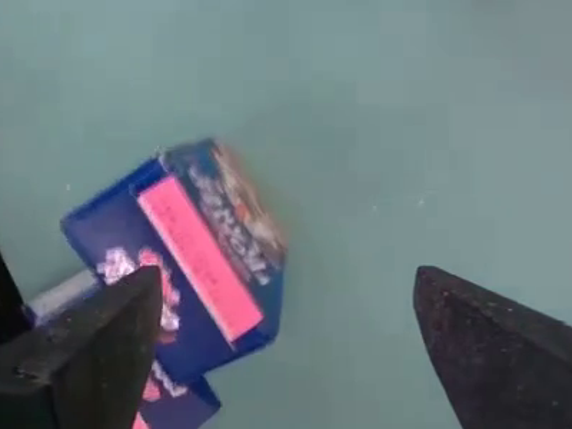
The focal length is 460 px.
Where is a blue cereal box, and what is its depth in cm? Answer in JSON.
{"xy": [180, 219], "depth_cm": 14.8}
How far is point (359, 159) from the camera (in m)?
0.25
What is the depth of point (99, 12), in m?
0.25
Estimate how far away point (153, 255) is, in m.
0.15
